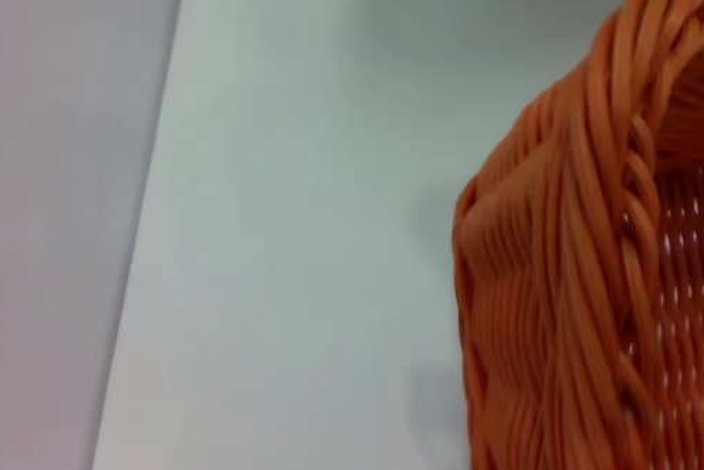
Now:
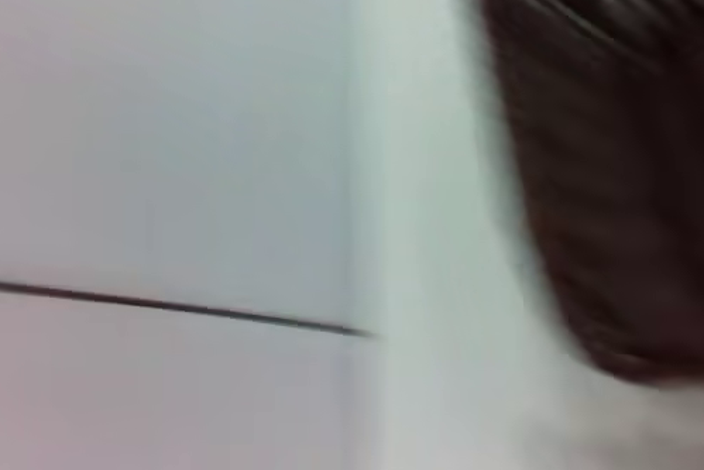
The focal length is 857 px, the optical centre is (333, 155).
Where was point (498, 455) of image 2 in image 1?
[313, 61]
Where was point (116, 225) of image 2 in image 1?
out of view
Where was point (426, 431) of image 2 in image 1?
[253, 45]
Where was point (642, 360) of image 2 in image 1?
out of view
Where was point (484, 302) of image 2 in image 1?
out of view
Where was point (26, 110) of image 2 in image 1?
out of view
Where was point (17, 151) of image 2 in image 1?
out of view
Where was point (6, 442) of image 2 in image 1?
out of view
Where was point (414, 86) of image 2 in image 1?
out of view
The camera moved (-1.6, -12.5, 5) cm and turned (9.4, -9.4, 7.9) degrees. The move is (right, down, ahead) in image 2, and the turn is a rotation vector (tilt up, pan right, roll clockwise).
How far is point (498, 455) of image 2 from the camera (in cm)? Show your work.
Same point in image 1: (313, 61)
Lens distortion: small
Without the rotation = (313, 61) rotated by (-9.4, 9.4, -7.9) degrees = (451, 196)
Disparity in y = 196 − 455 = -259 px
Pixels from centre = 196 − 155 = 41 px
Depth = (focal length × move down − pixels from centre × move ahead) ÷ disparity = (857 × (-12.5) − 41 × 5) ÷ (-259) = (-10712.5 − 205) ÷ (-259) = -10917.5 ÷ (-259) = 42.2 cm
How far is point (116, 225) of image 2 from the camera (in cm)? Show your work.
Same point in image 1: out of view, so can't triangulate
Depth ≈ 38.2 cm
